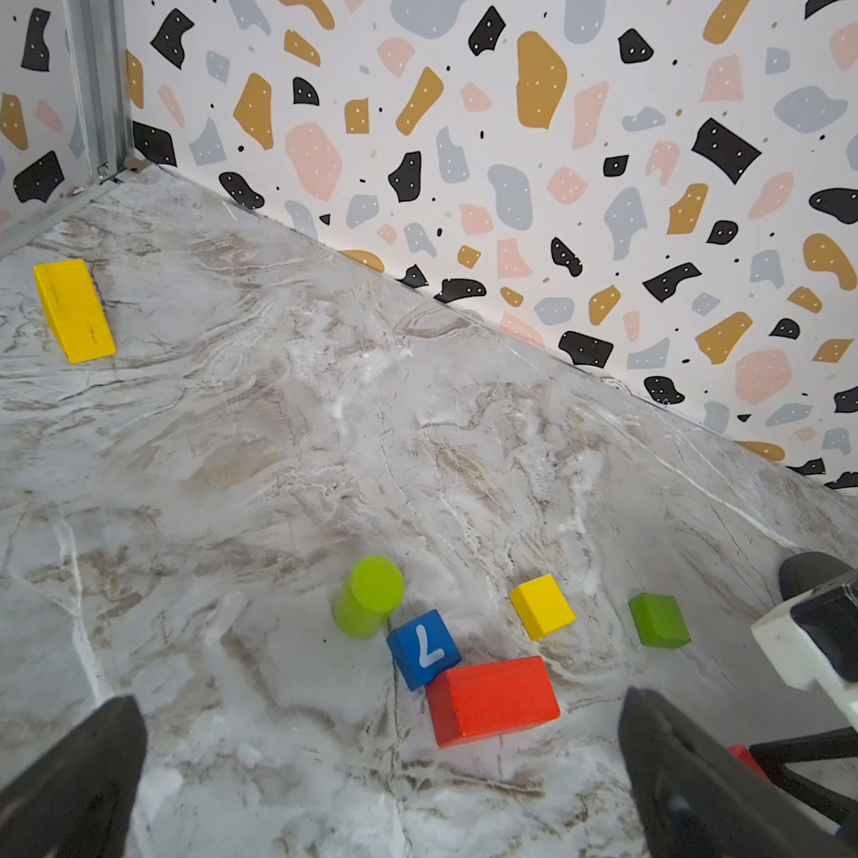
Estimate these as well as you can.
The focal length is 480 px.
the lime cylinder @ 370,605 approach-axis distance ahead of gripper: 125mm.
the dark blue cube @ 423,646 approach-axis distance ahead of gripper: 130mm.
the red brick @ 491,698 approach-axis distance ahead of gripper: 105mm.
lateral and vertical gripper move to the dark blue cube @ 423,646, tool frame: 23mm right / 120mm down.
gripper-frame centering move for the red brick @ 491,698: 55mm right / 126mm down.
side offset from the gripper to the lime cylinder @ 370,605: 6mm left.
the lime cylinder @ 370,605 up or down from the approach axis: Down.
